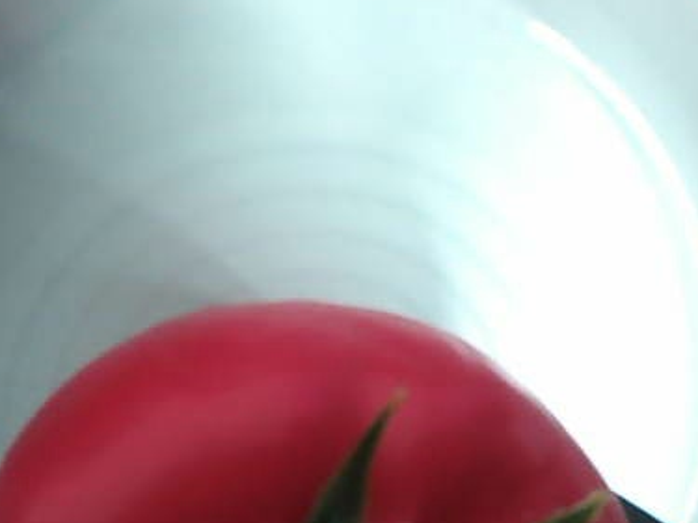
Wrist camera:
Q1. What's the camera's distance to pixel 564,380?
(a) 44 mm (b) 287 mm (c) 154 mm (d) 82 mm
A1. c

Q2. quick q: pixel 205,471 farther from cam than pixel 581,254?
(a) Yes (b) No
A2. b

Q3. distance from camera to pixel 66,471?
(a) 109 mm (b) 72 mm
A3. b

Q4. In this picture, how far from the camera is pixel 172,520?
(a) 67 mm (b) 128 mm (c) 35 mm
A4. a

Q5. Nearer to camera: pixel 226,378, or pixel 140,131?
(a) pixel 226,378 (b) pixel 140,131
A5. a

